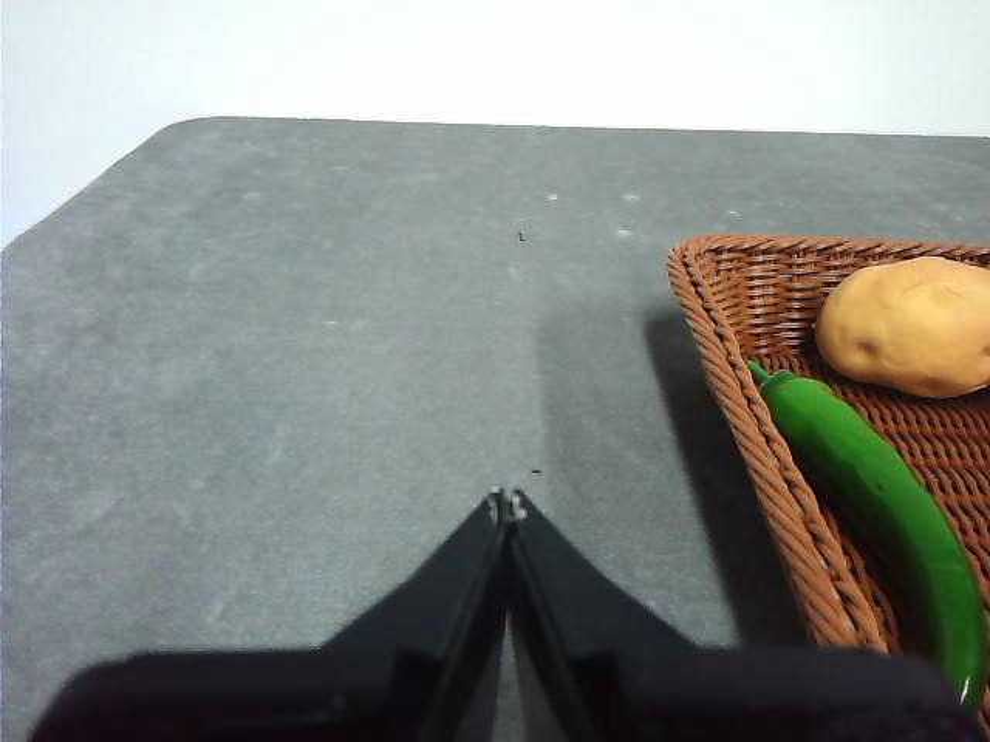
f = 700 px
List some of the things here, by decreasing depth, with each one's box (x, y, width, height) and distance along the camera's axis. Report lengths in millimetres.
- brown wicker basket: [668, 235, 322, 416]; 366 mm
- yellow potato: [815, 257, 175, 140]; 304 mm

